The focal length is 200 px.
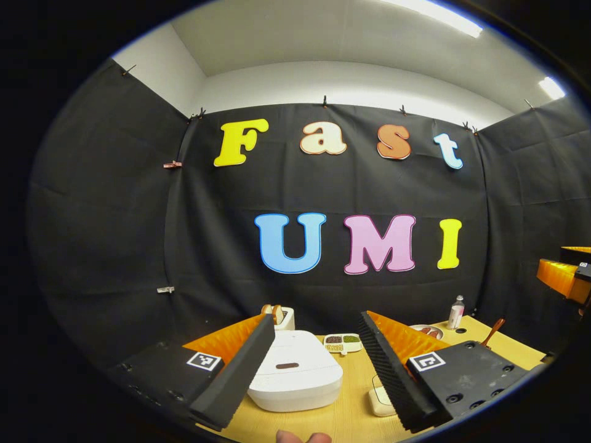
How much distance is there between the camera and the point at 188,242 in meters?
0.928

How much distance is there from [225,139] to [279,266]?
846mm

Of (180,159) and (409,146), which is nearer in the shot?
(409,146)

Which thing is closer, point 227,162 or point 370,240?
point 370,240

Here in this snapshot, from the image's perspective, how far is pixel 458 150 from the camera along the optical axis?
2.575 ft

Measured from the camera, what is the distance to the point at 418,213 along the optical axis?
81.2cm

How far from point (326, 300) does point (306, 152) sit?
83.5 centimetres

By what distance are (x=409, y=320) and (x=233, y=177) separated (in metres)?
1.230

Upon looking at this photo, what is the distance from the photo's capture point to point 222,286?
2.969ft

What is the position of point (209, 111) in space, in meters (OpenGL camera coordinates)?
(-0.614, 0.856, -1.057)

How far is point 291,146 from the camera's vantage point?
0.954 metres

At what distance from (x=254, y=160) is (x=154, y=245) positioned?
0.723m

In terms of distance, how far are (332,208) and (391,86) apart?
1.128 metres

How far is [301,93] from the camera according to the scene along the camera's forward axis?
39.19 inches

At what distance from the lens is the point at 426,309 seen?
73.3 cm

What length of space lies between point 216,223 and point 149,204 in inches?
15.29

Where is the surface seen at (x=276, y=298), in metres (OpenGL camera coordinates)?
(-0.097, -0.419, -0.876)

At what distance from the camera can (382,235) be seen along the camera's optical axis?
2.809ft

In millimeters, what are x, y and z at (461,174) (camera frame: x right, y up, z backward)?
(910, 313, -776)

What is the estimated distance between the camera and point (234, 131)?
3.273ft
